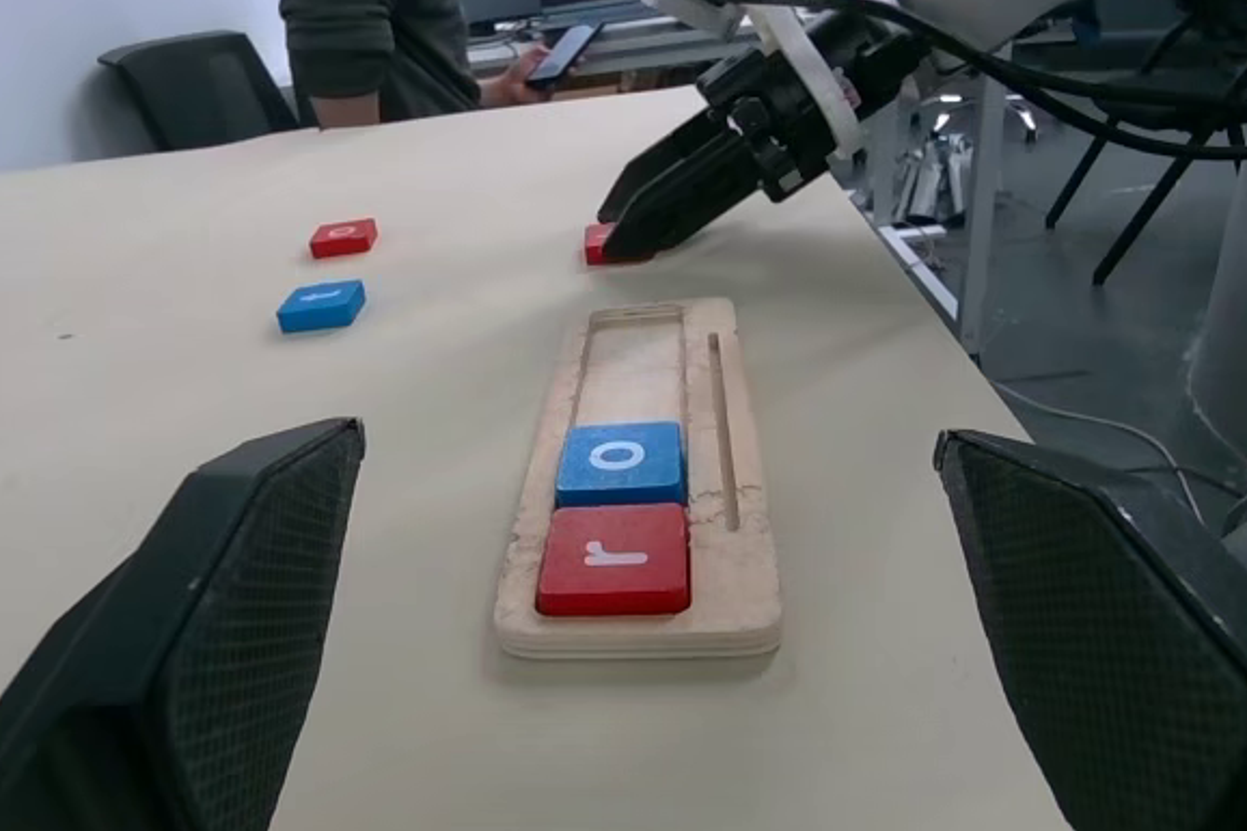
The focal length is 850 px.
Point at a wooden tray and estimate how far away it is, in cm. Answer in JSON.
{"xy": [663, 361], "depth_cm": 28.1}
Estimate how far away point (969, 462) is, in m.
0.10
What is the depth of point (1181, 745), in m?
0.06
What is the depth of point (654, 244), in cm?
36.2
